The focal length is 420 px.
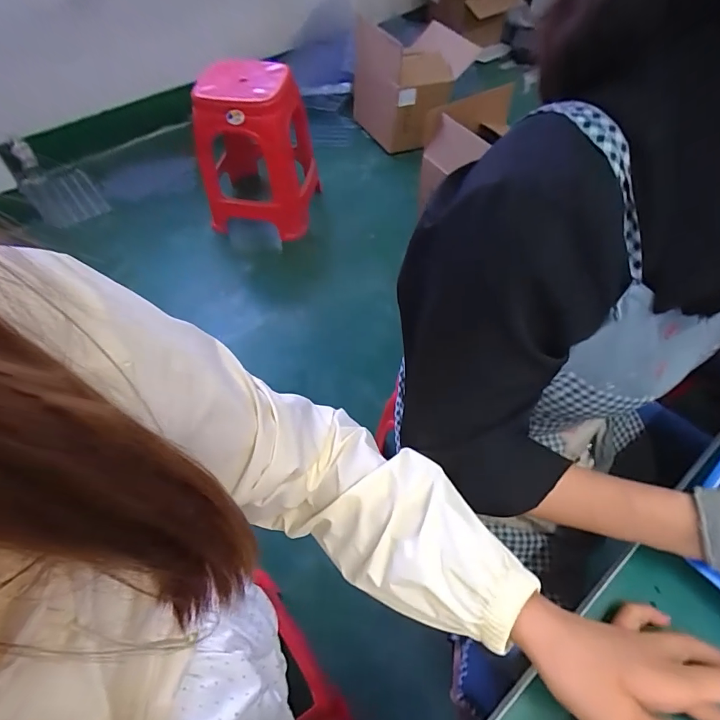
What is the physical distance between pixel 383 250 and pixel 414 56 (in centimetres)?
78.9

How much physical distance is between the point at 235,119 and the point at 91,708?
1.363 m

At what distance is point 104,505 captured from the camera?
169 mm

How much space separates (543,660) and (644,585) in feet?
0.419

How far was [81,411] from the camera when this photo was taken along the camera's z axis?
0.151 m

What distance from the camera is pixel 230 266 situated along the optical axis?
5.427ft

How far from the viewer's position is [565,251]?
0.800 feet

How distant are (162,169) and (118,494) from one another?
5.720 feet

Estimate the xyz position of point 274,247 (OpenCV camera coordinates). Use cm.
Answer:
(-33.4, -43.8, 162.9)

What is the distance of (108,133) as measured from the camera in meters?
1.587

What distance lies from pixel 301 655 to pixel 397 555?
65.3 centimetres

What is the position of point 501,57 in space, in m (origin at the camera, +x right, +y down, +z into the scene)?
(0.741, -1.584, 2.184)

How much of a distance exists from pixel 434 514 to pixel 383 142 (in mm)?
2105

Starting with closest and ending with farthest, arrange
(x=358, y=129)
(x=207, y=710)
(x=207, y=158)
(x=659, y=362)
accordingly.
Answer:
(x=659, y=362) < (x=207, y=710) < (x=207, y=158) < (x=358, y=129)

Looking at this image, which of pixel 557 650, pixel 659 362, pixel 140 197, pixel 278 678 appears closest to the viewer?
pixel 557 650

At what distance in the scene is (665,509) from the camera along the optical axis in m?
0.304

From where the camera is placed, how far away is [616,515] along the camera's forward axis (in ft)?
1.051

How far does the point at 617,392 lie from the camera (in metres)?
0.341

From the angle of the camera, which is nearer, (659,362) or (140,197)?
(659,362)

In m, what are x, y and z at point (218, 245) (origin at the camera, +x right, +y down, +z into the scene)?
(-0.556, -0.452, 1.640)

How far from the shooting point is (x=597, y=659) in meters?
0.257

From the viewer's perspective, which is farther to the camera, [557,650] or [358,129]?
[358,129]
